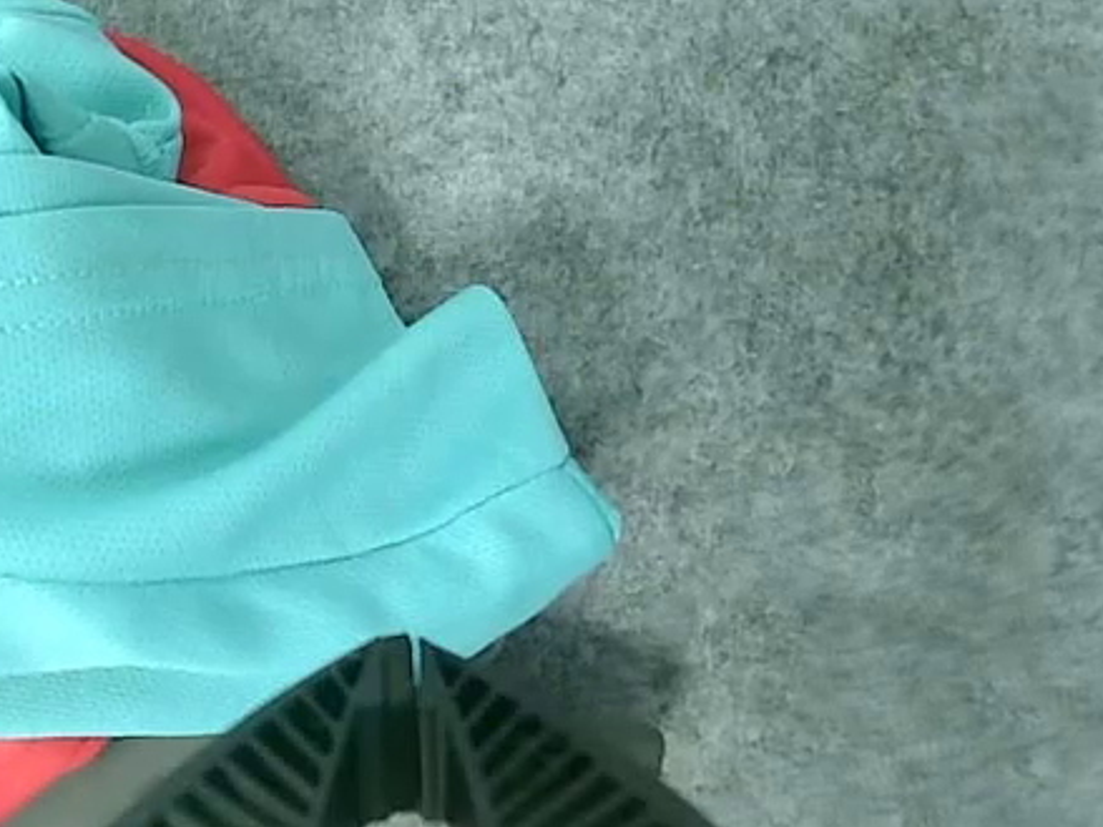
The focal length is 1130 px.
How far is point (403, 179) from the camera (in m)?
0.26
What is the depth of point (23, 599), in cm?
17.4
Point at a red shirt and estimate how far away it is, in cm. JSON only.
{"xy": [209, 134], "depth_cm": 22.7}
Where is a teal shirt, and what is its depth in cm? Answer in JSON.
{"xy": [59, 428], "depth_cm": 17.4}
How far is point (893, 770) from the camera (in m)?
0.26
